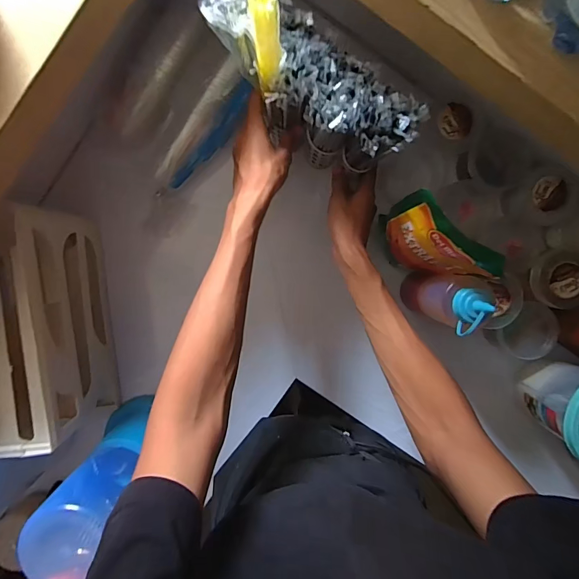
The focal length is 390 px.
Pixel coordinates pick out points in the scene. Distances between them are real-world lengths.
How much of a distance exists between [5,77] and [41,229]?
19.8 cm

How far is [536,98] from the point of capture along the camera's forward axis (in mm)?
345

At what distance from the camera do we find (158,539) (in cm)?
27.2

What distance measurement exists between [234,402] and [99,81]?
0.539 metres

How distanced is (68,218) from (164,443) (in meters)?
0.382

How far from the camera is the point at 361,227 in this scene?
51.7cm

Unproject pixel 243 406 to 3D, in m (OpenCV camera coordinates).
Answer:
(-0.079, 0.198, 0.655)

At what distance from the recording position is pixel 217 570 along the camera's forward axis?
0.336 m

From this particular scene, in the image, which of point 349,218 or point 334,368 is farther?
point 334,368

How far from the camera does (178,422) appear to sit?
0.338 m

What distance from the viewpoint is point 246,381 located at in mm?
659

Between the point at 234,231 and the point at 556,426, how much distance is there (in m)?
0.543

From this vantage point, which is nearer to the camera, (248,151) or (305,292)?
(248,151)

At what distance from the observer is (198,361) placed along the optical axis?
14.34 inches

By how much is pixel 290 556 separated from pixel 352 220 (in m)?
0.377

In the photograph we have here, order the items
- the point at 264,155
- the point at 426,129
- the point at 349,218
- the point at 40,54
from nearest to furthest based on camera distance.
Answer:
the point at 40,54 → the point at 264,155 → the point at 349,218 → the point at 426,129

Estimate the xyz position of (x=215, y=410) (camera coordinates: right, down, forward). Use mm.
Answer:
(-69, 114, 364)

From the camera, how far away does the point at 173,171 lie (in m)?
0.573

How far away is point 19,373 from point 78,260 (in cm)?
17.5

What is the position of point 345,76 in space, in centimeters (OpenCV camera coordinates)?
(6.0, -22.9, 41.5)

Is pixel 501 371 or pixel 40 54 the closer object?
pixel 40 54

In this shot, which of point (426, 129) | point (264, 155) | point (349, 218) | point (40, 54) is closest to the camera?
point (40, 54)

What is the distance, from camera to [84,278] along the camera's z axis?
57.4 centimetres
